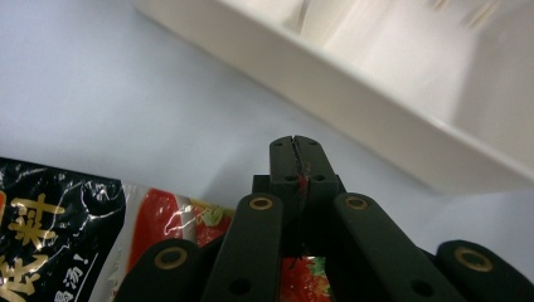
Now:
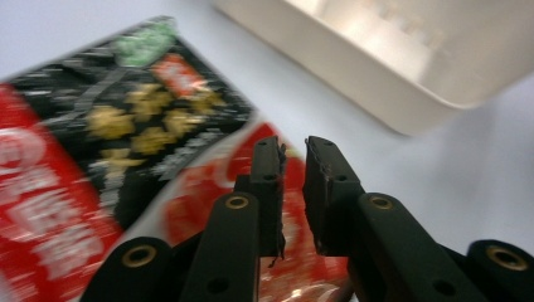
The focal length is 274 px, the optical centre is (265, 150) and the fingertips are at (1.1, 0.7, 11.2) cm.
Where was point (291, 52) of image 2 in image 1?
[262, 79]
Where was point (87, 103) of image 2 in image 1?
out of view
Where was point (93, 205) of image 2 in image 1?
out of view
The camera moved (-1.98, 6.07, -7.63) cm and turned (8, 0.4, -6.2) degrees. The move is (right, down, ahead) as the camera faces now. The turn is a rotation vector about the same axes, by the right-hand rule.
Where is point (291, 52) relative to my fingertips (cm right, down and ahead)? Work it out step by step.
Match in image 1: (262, 79)
Lens distortion: small
Without the rotation = (262, 79) rotated by (-8, -0.4, 6.2) degrees = (266, 119)
Shift in y = 119 - 52 = 67 px
Pixels from centre = 119 - 150 = -31 px
Depth = (focal length * move down - pixels from centre * move ahead) / shift = (274 * 6.07 - (-31) * (-7.63)) / 67 = (1663.18 - 236.53) / 67 = 1426.65 / 67 = 21.3 cm
Right of the camera = (x - centre x) * depth / focal length = (291 - 265) * 21.3 / 274 = 2.0 cm
Down from the camera = (y - centre y) * depth / focal length = (52 - 150) * 21.3 / 274 = -7.6 cm
From the fingertips = (right, down, depth) - fingertips = (2.0, -7.6, 21.3) - (1.1, 0.7, 11.2) = (0.9, -8.3, 10.1) cm
If I closed now, would that point be between the fingertips? no
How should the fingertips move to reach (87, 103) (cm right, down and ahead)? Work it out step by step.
Match in image 1: out of view, so can't triangulate
Estimated depth ~ 15.1 cm
Right of the camera = (x - centre x) * depth / focal length = (87 - 265) * 15.1 / 274 = -9.8 cm
Down from the camera = (y - centre y) * depth / focal length = (103 - 150) * 15.1 / 274 = -2.6 cm
From the fingertips = (right, down, depth) - fingertips = (-9.8, -2.6, 15.1) - (1.1, 0.7, 11.2) = (-10.9, -3.3, 3.9) cm
If I closed now, would that point be between the fingertips? no
